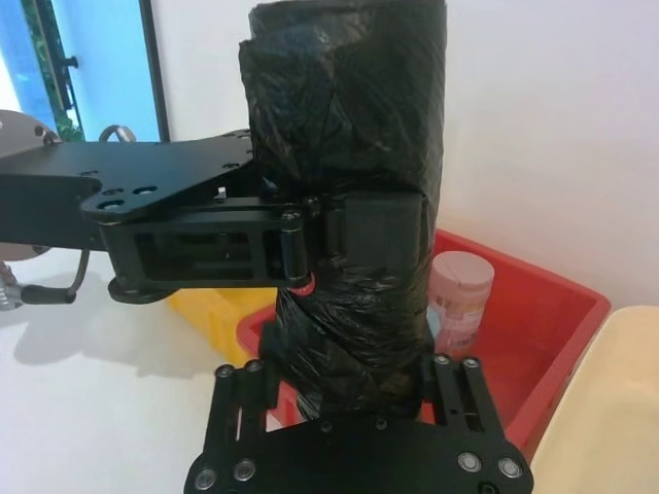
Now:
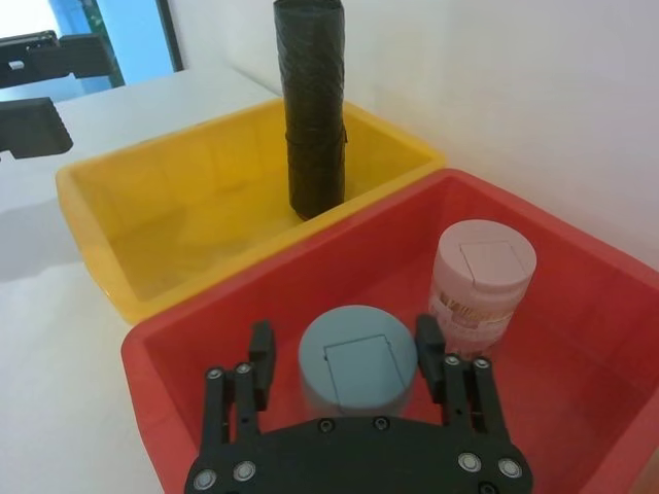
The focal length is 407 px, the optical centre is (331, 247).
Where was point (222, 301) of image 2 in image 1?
hidden
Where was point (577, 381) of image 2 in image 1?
[528, 361]
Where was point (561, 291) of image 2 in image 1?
[510, 301]
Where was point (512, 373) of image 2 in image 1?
[486, 359]
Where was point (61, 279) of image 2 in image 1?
[127, 316]
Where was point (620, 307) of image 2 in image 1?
[547, 304]
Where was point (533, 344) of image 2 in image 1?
[497, 341]
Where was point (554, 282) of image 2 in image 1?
[504, 296]
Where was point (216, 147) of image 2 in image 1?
hidden
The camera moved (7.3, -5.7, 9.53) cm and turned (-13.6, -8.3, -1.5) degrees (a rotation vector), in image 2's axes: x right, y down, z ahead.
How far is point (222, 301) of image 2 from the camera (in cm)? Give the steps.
Match in image 1: hidden, so can't triangulate
Estimated depth ~ 20.7 cm
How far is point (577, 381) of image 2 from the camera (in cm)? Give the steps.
Match in image 1: (528, 361)
Lens distortion: small
Corrected for the turn = (528, 361) rotated by (13.6, 8.3, 1.5) degrees = (595, 273)
Parallax in y = 273 - 381 = -108 px
Pixels from centre = 273 - 247 = 26 px
Depth = (focal length * move down - pixels from centre * move ahead) / parallax = (407 * (-5.7) - 26 * 9.53) / (-108) = (-2319.9 - 247.78) / (-108) = -2567.68 / (-108) = 23.8 cm
